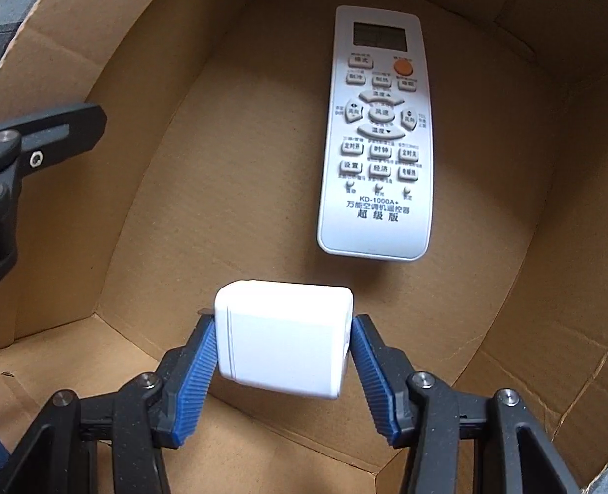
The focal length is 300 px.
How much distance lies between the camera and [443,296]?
0.144 metres

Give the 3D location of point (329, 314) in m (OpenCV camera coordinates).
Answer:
(0.009, 0.023, 0.100)

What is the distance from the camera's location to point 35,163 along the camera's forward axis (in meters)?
0.061

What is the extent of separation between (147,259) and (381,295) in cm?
13.0

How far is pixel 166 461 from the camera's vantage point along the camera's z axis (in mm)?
100

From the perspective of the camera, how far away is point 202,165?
0.151m

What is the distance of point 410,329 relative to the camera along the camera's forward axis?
0.147 metres

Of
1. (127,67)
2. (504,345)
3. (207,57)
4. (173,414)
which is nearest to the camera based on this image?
(173,414)

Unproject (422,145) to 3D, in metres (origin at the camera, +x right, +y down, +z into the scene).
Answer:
(0.052, -0.044, 0.119)

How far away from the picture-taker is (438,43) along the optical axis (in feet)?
0.436

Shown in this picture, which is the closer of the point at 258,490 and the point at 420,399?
the point at 420,399

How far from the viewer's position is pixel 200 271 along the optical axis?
156 mm

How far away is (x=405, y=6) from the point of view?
5.21 inches

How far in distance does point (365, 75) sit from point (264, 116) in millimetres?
56

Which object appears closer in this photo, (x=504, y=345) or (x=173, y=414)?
(x=173, y=414)

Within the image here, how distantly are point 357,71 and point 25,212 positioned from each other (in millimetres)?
157

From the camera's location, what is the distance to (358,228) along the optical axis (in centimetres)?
12.1

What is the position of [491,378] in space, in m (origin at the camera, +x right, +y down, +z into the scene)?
(0.093, 0.064, 0.118)

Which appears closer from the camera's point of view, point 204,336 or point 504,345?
point 204,336

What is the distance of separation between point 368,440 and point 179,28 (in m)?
0.245

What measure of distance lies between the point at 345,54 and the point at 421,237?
0.093 metres

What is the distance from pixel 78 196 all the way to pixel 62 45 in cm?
7.1

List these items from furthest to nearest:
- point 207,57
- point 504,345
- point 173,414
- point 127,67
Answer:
point 207,57 → point 504,345 → point 127,67 → point 173,414
